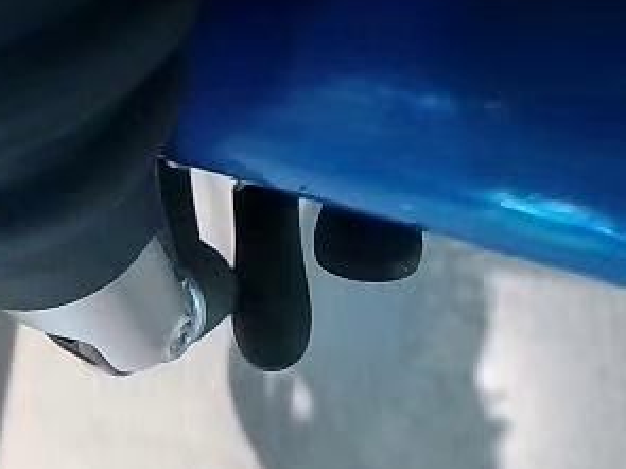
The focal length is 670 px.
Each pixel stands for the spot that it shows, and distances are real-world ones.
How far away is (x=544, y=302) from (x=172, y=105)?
38.8 centimetres

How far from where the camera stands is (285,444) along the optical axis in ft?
1.431

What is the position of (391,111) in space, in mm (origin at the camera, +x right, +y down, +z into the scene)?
(9, -15, 84)

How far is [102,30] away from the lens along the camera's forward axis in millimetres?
62

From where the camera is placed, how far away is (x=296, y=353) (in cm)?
15.7

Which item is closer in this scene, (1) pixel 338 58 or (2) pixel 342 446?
(1) pixel 338 58

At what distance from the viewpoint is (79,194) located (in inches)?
2.80

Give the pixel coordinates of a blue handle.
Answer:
[463, 102]

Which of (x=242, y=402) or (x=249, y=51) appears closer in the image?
(x=249, y=51)

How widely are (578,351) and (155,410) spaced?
27.6cm

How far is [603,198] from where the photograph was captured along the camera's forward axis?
3.00 inches

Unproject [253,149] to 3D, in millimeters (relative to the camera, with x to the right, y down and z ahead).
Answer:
(-9, -12, 97)

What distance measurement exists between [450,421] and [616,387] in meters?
0.104

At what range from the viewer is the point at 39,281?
83 mm

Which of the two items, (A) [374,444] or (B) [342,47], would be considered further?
(A) [374,444]

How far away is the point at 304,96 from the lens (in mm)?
89

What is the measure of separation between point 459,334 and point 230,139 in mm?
356

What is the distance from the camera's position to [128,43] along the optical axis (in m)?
0.065
